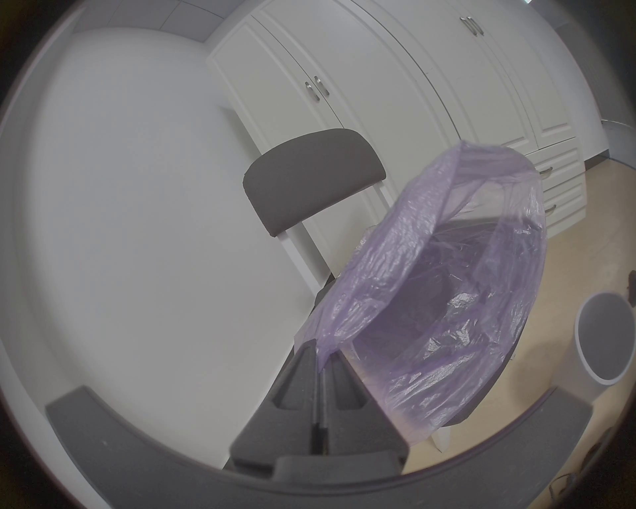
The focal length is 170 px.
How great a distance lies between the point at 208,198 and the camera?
682 mm

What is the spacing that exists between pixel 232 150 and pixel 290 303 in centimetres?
96.3

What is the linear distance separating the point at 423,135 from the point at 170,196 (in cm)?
98.9

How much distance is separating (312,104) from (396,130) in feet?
1.186

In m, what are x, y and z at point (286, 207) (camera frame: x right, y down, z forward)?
(-0.073, -0.110, 0.385)

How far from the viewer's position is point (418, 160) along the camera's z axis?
0.557m

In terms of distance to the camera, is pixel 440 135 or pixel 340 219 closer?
pixel 440 135

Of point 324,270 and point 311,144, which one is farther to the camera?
point 324,270

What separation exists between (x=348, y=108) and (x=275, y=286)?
872 mm

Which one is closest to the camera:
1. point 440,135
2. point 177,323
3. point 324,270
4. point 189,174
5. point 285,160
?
point 285,160

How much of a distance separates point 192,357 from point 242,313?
0.260 meters

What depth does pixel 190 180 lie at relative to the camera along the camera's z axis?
2.000 feet

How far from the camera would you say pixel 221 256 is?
66.6 centimetres

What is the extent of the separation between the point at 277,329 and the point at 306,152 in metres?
0.738

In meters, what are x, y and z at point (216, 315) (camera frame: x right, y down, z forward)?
(-0.380, 0.225, 0.565)

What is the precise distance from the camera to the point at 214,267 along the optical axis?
2.053 ft

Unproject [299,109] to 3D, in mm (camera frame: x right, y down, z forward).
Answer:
(-78, -631, 603)

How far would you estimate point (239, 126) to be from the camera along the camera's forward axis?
97.8cm

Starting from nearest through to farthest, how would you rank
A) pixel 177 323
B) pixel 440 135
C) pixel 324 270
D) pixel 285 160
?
pixel 285 160 < pixel 177 323 < pixel 440 135 < pixel 324 270

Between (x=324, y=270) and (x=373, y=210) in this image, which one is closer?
(x=373, y=210)

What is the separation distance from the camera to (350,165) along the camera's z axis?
431 millimetres

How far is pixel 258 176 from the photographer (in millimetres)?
369

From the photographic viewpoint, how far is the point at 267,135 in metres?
0.701
